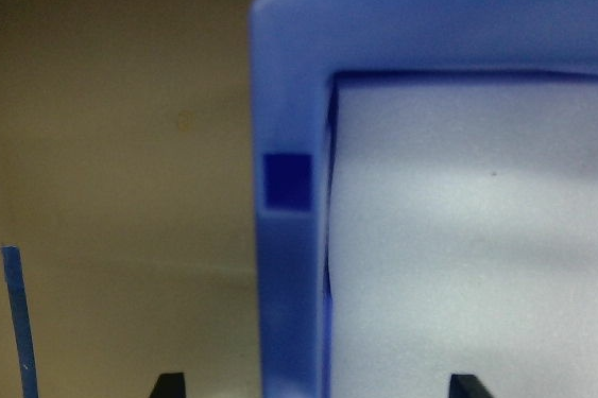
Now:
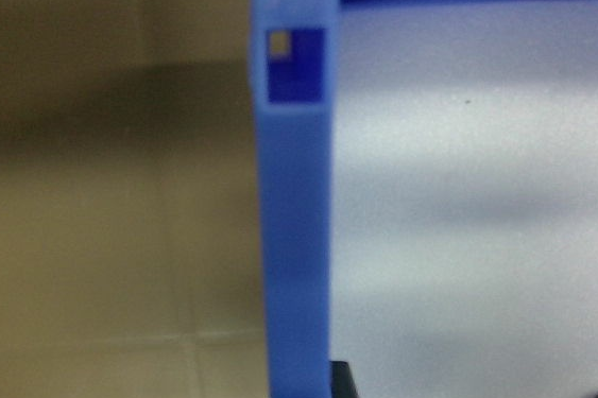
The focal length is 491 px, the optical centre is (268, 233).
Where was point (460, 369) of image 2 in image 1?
out of view
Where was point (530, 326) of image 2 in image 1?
out of view
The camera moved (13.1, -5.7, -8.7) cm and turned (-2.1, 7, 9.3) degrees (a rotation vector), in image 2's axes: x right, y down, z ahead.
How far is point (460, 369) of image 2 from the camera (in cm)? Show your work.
In image 1: out of view, so can't triangulate
Depth ≈ 35.9 cm
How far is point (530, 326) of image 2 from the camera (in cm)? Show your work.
In image 1: out of view, so can't triangulate
Depth ≈ 34.8 cm
